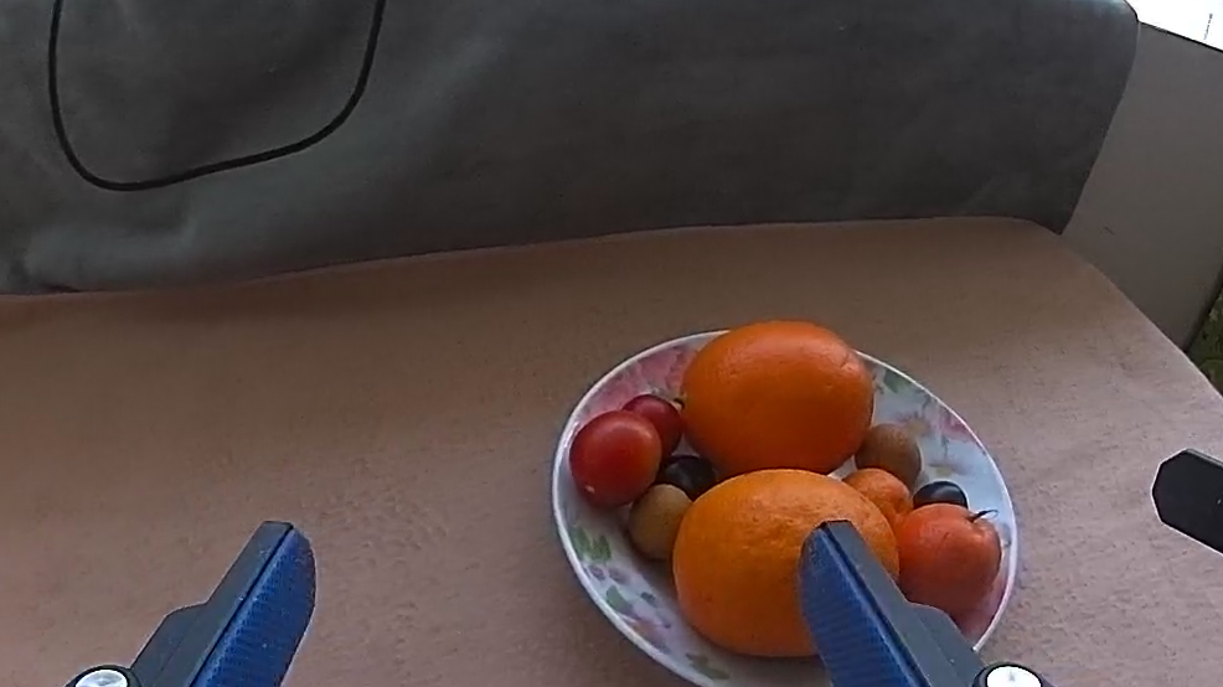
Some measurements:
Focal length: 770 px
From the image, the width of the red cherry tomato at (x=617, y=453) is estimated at 3.3 cm.
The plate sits 24.1 cm from the camera.
